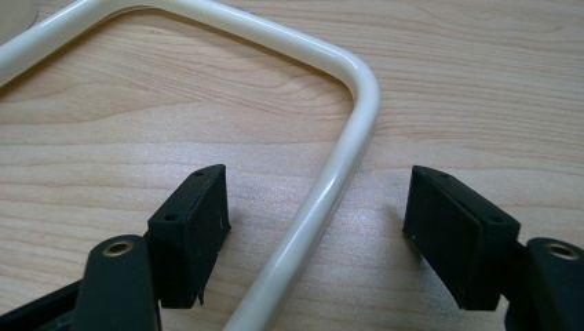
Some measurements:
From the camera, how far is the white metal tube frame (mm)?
83 mm from the camera.
